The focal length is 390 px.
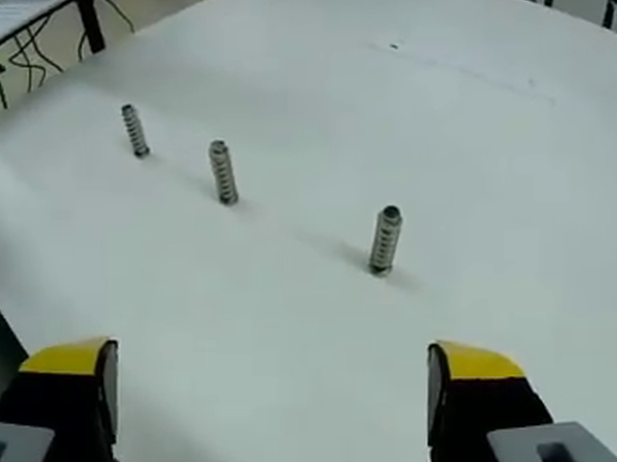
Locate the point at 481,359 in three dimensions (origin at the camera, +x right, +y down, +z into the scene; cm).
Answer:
(4.7, 3.5, 9.3)

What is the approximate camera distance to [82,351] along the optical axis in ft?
0.292

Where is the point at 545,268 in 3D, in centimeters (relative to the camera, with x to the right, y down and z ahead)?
(18.9, 3.5, 26.6)

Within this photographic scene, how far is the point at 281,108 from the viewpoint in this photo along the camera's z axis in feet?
1.370

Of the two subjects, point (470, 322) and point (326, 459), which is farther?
point (470, 322)

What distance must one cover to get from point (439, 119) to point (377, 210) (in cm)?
16.1

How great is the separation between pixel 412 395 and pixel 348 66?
42.1 cm

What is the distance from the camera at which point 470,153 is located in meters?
0.359

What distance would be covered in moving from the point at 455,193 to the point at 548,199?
99 millimetres

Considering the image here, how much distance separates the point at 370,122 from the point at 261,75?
17.4cm

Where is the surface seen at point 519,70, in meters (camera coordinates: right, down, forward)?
(0.331, -0.230, 0.489)

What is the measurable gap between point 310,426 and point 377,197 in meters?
0.192

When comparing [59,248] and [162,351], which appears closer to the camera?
[162,351]

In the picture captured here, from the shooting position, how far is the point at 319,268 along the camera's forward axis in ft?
0.911

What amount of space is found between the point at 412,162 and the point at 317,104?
13.8cm

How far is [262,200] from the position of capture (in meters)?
0.323

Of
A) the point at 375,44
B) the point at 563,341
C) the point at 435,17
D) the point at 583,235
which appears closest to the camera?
the point at 563,341

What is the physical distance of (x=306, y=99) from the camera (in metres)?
0.429

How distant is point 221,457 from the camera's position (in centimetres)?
19.0

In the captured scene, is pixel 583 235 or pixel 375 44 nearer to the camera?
pixel 583 235

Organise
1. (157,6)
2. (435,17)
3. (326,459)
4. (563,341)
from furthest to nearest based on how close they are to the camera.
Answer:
(157,6)
(435,17)
(563,341)
(326,459)

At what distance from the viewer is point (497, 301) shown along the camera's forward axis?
0.828 feet

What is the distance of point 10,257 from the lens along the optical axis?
0.913 ft
